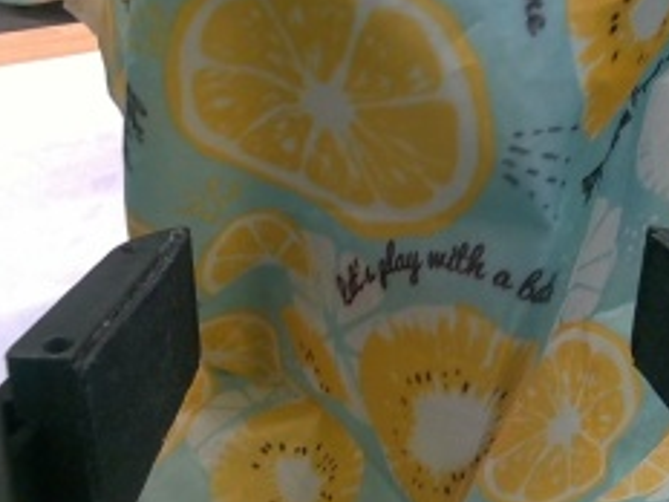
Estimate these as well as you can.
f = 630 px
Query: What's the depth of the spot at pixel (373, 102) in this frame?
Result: 9.4 cm.
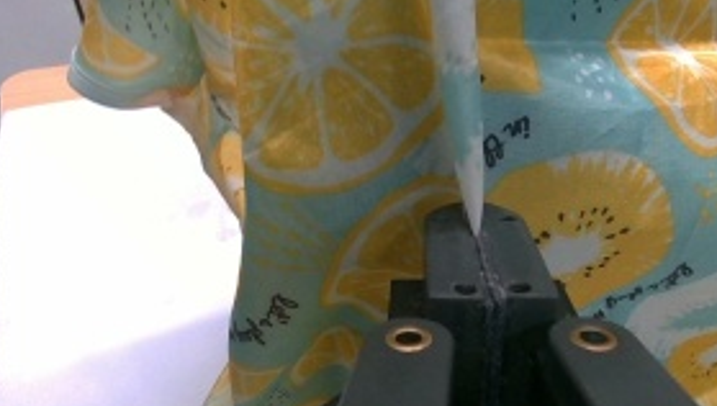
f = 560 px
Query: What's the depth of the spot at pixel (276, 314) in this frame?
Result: 12.1 cm.
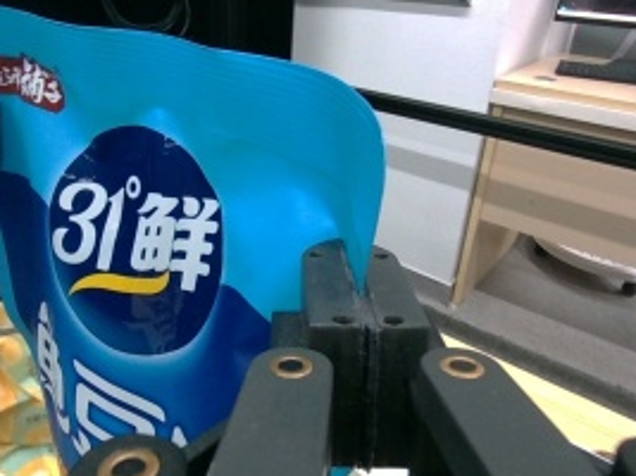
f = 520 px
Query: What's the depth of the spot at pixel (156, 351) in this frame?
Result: 15.7 cm.
